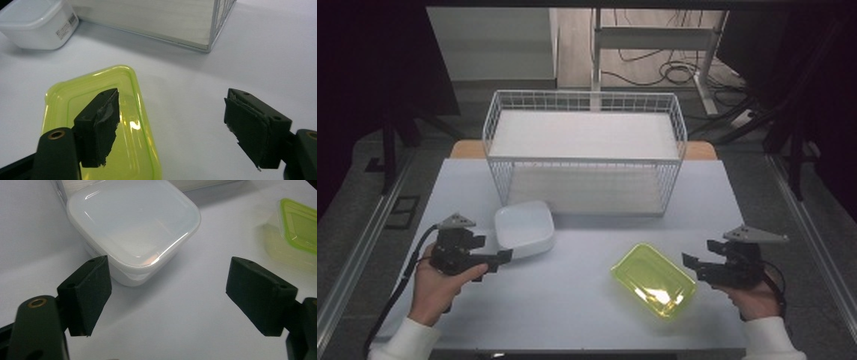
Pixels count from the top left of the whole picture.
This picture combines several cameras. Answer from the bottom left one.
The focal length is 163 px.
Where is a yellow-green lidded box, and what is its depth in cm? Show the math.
Position in the image: (299, 225)
Edges: (290, 199), (290, 264)
Apparent size = 264 - 199 = 65 px
Real size ≈ 11.3 cm
Distance = focal length * real size / apparent size = 163 * 11.3 / 65 = 28.3 cm
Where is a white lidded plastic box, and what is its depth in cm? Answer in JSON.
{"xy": [134, 225], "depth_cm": 16.1}
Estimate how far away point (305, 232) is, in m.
0.260
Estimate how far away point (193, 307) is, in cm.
20.9
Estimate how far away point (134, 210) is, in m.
0.169
